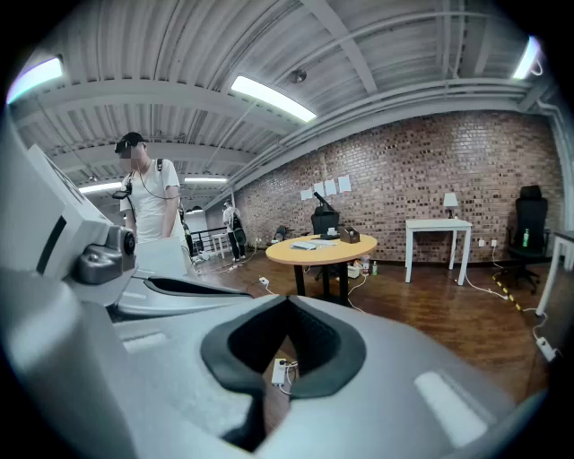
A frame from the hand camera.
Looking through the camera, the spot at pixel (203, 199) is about 202.1 inches away.
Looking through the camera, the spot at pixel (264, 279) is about 89.1 inches away.
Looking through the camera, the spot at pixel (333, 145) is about 92.2 inches away.
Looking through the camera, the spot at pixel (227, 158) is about 119.9 inches away.
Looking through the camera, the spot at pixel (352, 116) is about 67.0 inches away.
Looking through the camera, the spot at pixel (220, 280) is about 94.6 inches away.
